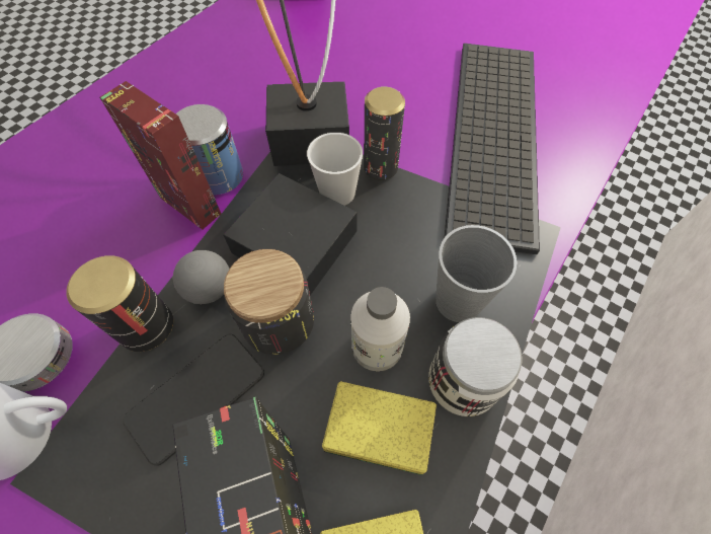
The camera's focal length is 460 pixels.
Operator: Camera-to-keyboard at (495, 146) range (cm)? Use a full sentence.
Robot: The keyboard at (495, 146) sits 70.9 cm from the camera.
Operator: If I'm looking through this camera, how far away is the bottle at (379, 328) (cm)? Use a full sentence.
Robot: The camera is separated from the bottle at (379, 328) by 46.3 cm.
Operator: What's the distance between the keyboard at (495, 146) and the bottle at (379, 328) (cm)? Use a full sentence.
Robot: A string stretched from the keyboard at (495, 146) to the bottle at (379, 328) would measure 40.2 cm.
Operator: How far from the can at (213, 146) is the spot at pixel (305, 159) (cm)? Use a full sentence.
Robot: In the real scene, the spot at pixel (305, 159) and the can at (213, 146) are separated by 14.5 cm, point to point.
